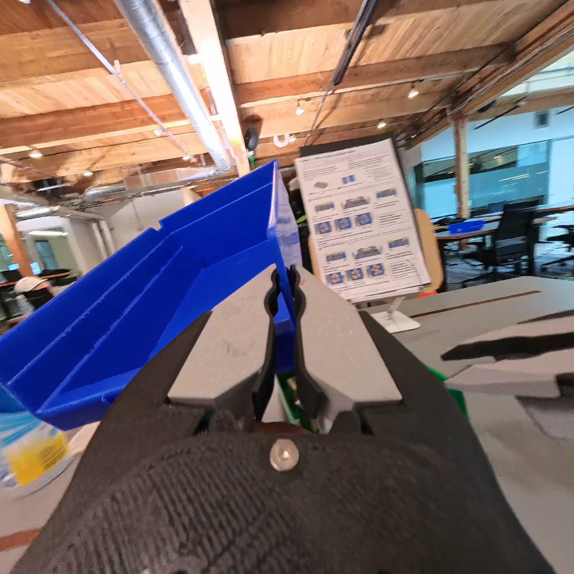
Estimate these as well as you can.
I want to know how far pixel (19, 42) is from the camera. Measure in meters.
2.36 m.
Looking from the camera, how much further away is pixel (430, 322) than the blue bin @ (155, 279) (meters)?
0.43 m.
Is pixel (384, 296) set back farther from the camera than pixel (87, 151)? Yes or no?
No.
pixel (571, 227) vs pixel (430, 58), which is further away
Pixel (430, 58).
